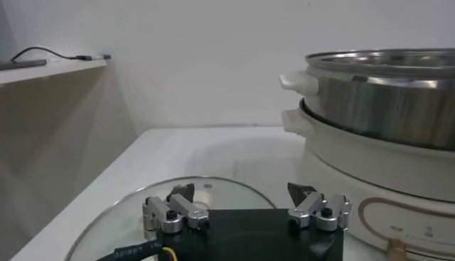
Could you tell me the width of the white handle near [299, 81]?
My estimate is 4.7 centimetres.

